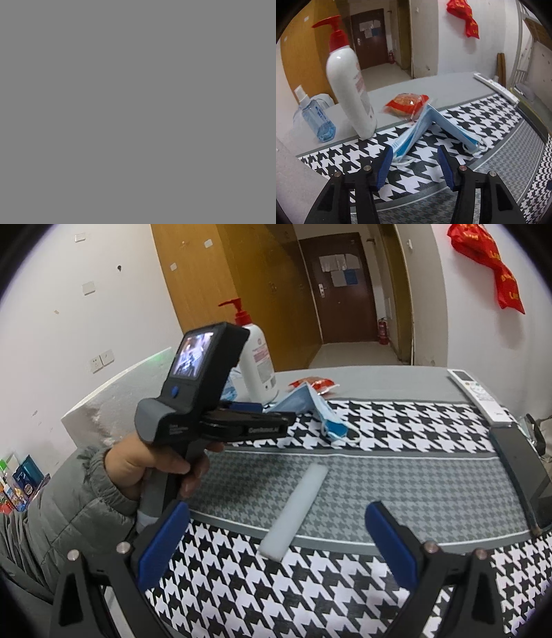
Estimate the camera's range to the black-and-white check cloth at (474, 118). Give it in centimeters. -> About 19.3 cm.
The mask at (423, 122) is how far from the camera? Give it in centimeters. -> I'd say 14.9 cm.
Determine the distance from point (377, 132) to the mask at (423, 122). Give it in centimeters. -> Close to 8.7 cm.
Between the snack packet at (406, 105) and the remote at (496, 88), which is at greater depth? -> The remote is more distant.
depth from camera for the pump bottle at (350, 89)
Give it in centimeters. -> 10.8 cm, roughly.
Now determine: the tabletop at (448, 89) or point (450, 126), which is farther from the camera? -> The tabletop at (448, 89) is further.
